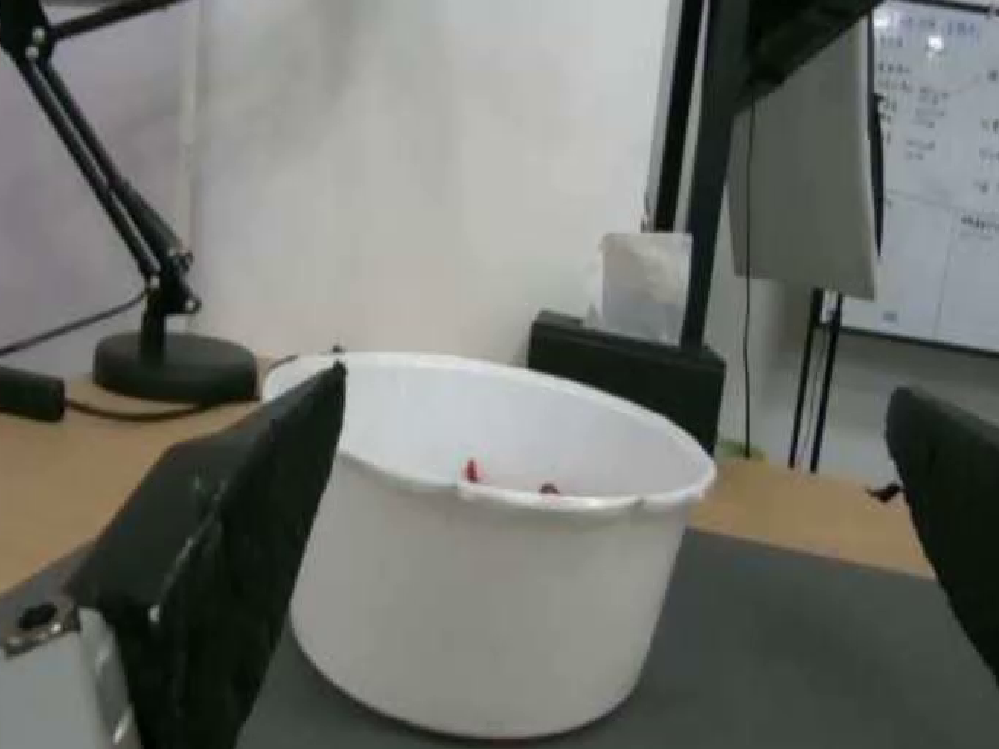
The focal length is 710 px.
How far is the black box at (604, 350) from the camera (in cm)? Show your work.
True size ≈ 19.8 cm
Edges: (537, 319), (720, 404)
Size in the image = √((720 − 537)² + (404 − 319)²) = 202 px
Depth = focal length × true size ÷ size in the image = 710 × 19.8 ÷ 202 = 69.6 cm
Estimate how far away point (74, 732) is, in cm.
6.6
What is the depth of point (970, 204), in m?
2.700
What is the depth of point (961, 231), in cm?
272.7
